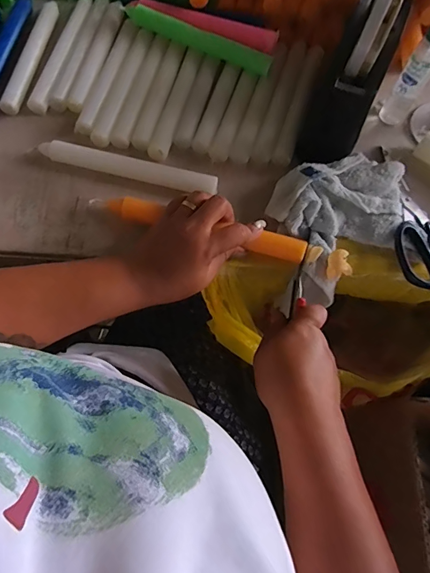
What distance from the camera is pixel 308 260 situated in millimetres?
407

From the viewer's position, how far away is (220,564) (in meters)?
0.19

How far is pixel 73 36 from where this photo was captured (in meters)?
0.49

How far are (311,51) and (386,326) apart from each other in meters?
0.37

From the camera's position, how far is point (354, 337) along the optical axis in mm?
550

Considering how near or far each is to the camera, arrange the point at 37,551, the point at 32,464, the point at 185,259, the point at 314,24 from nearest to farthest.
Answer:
the point at 37,551, the point at 32,464, the point at 185,259, the point at 314,24

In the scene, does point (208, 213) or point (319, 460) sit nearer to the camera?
point (319, 460)

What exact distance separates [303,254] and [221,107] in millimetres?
209

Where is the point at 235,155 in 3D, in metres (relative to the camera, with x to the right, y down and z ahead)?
(0.021, -0.148, 0.448)

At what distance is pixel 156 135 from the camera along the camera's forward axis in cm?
44.3

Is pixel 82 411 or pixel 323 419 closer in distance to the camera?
pixel 82 411

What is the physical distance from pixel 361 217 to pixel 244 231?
0.454ft

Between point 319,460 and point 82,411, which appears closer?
point 82,411

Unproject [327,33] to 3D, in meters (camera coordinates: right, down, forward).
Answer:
(0.146, -0.332, 0.525)

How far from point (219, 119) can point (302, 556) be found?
0.42m

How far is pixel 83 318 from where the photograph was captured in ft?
1.13

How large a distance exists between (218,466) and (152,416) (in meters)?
0.05

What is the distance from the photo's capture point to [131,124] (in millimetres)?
445

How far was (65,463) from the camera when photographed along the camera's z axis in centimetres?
20.4

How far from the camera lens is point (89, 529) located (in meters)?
0.18

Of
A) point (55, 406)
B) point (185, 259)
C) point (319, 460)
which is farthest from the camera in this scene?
point (185, 259)

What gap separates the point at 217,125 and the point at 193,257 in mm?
187

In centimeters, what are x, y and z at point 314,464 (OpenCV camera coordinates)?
(7.3, 13.2, 30.8)
